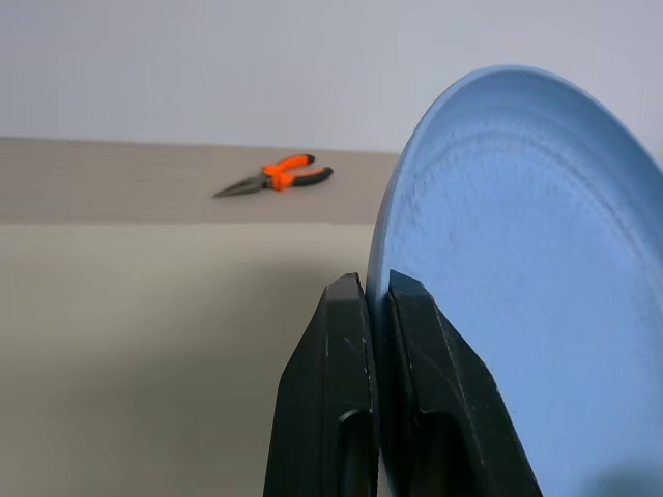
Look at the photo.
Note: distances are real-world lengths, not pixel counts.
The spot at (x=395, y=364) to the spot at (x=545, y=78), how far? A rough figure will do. Close to 15 cm.
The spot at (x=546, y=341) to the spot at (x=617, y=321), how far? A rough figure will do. Close to 6 cm.
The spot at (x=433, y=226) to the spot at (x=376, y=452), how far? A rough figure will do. Close to 8 cm.
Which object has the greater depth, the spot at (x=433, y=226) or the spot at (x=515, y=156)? The spot at (x=515, y=156) is farther.
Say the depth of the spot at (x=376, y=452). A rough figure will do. Estimated at 6 cm.
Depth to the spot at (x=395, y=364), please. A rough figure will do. About 7 cm.
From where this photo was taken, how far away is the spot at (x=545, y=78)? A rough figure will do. Close to 16 cm.
